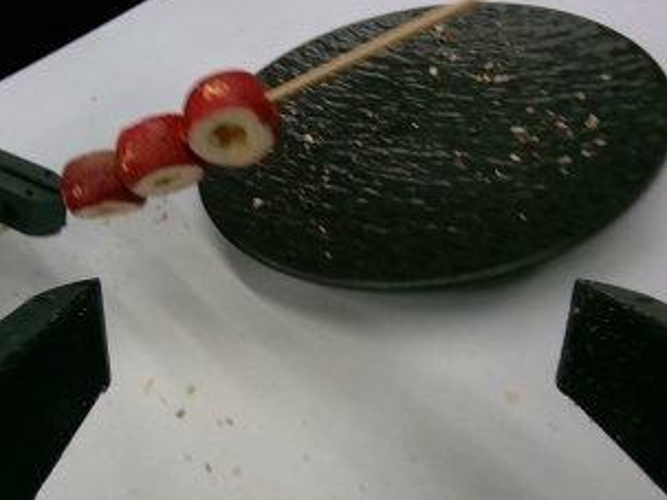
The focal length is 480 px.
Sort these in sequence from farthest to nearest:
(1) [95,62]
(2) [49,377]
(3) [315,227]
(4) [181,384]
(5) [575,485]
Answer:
(1) [95,62]
(3) [315,227]
(4) [181,384]
(5) [575,485]
(2) [49,377]

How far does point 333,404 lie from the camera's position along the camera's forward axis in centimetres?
16.6

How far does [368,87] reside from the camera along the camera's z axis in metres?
0.272

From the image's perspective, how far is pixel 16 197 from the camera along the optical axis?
17.2 centimetres

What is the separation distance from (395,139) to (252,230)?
0.286ft

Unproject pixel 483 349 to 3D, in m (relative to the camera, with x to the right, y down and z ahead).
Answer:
(0.051, 0.034, 0.170)

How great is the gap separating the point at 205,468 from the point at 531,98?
21.2 centimetres

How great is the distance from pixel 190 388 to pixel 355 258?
3.18 inches

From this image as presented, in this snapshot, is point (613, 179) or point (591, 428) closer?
point (591, 428)

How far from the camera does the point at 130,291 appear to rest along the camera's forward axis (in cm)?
22.0

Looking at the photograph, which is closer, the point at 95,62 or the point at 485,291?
the point at 485,291

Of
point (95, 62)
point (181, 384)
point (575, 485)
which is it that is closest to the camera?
point (575, 485)

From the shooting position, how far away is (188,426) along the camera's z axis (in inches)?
6.70

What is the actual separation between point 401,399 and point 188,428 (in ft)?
0.253

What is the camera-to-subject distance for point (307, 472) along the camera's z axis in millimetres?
153

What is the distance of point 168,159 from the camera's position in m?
0.148

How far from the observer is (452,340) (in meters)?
0.174

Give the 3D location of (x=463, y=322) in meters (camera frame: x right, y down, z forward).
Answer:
(0.046, 0.026, 0.178)

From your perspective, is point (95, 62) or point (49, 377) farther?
point (95, 62)

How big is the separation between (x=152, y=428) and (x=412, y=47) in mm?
241

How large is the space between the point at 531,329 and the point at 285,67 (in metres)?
0.204

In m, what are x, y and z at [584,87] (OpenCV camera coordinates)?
(0.111, -0.073, 0.224)

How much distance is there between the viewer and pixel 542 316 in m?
0.174
